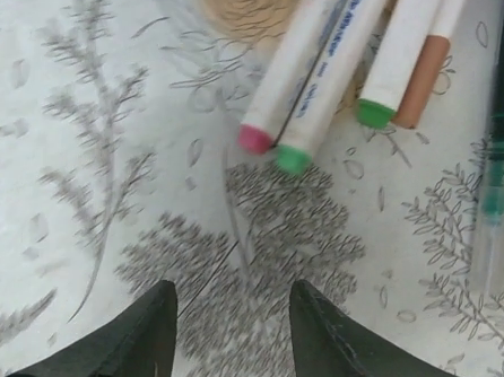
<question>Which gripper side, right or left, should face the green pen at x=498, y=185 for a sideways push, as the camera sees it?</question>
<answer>right</answer>
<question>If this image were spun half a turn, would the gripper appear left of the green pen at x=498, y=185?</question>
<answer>no</answer>
